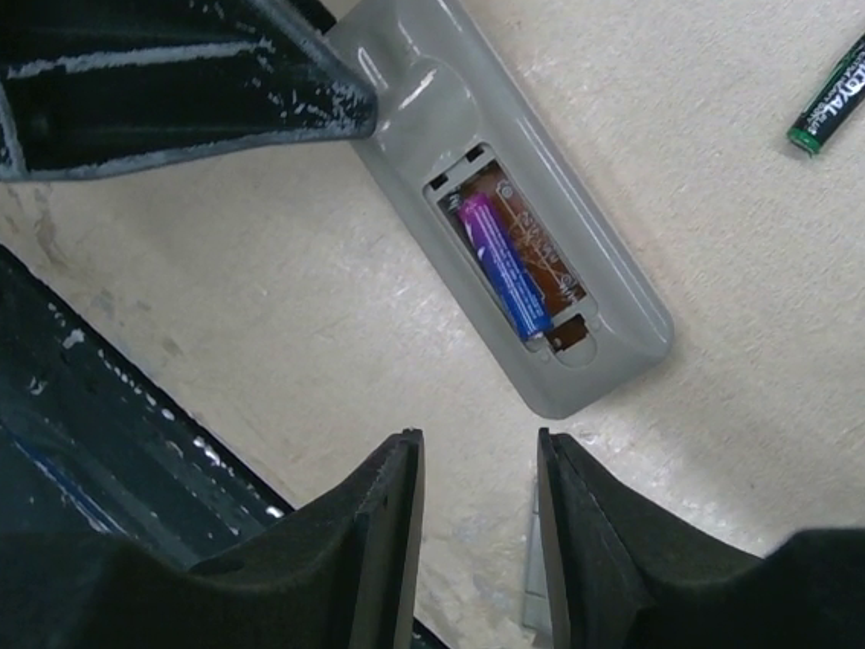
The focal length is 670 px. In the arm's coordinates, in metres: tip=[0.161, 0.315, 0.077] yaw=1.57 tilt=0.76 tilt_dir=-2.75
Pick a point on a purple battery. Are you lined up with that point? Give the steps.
Purple battery: at (479, 217)
Going straight down, the gripper lands at: (542, 386)
Offset right in the picture ≈ -0.015 m
Offset up in the picture ≈ 0.050 m
Picture right, in the arm's axes = (cos(yaw), sin(yaw)) = (cos(1.57), sin(1.57)) = (0.001, 1.000)
Picture up, in the arm's axes = (-sin(yaw), cos(yaw)) = (-1.000, 0.001)
Move = offset right * picture right + offset up * picture up = -0.015 * (0.001, 1.000) + 0.050 * (-1.000, 0.001) = (-0.050, -0.015) m
New position = tip + move = (0.161, 0.315) + (-0.050, -0.015) = (0.111, 0.300) m
Length of the move = sqrt((-0.050)^2 + (-0.015)^2) = 0.052 m
Lined up (within 0.02 m)? 0.052 >= 0.02, so no
